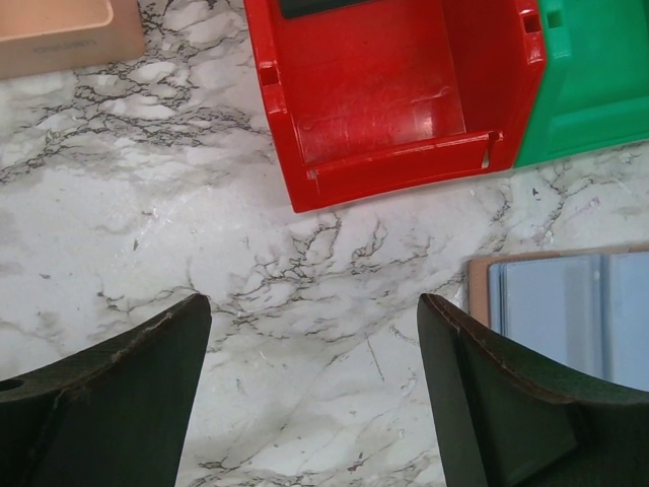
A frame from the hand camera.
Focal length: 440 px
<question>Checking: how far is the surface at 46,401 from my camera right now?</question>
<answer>Its depth is about 64 mm.</answer>
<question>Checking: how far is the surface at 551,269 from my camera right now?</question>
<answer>Its depth is about 258 mm.</answer>
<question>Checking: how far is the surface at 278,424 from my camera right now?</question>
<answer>Its depth is about 266 mm.</answer>
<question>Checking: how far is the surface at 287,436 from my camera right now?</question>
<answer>Its depth is about 267 mm.</answer>
